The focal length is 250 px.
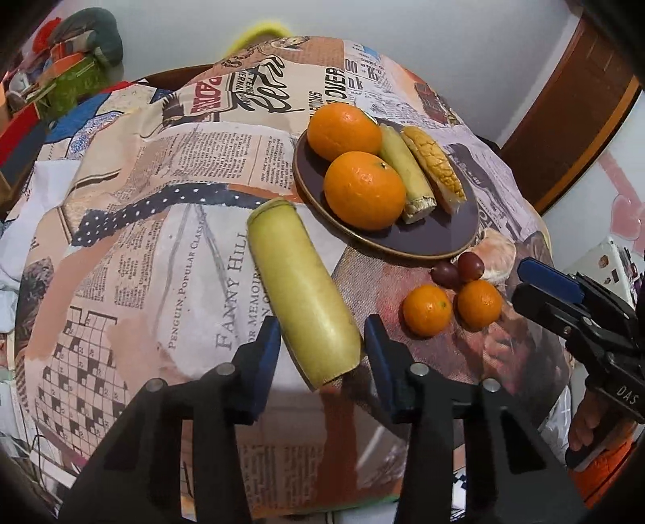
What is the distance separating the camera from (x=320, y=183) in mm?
196

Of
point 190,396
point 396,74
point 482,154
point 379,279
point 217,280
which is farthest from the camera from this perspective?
point 396,74

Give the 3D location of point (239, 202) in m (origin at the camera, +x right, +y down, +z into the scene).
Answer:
(-0.061, -0.042, 0.169)

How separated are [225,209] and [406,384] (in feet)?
0.502

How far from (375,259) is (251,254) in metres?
0.088

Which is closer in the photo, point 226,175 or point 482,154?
point 226,175

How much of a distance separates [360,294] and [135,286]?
0.488ft

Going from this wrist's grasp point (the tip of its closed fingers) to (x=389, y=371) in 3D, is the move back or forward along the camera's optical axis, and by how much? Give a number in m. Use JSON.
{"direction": "back", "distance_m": 0.054}

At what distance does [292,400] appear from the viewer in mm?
115

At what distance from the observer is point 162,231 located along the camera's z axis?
0.140 m

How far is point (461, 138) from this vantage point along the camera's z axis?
0.358m

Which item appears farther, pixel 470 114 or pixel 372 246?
pixel 470 114

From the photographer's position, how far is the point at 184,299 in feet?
0.415

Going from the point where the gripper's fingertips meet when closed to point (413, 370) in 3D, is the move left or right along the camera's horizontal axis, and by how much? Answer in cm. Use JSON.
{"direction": "right", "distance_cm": 3.1}

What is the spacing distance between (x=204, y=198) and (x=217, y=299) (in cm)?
7.6

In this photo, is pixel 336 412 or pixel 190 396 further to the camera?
pixel 336 412

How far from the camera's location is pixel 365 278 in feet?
0.550

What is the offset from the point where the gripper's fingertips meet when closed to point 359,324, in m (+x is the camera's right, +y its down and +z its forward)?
(0.023, 0.005, 0.017)

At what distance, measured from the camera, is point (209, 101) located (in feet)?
0.823

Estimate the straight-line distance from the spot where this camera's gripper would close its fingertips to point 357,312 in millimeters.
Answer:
31

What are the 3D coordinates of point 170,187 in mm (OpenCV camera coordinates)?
(-118, -56, 159)

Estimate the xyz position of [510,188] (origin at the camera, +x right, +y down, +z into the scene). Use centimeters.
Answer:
(32.6, -12.5, 32.9)

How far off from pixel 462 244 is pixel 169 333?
22.8cm

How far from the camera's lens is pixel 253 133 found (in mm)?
212

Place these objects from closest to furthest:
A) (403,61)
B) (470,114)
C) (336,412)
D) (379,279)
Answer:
1. (336,412)
2. (379,279)
3. (403,61)
4. (470,114)

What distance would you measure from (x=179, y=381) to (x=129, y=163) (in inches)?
9.59

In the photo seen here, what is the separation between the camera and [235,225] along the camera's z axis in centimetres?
16.0
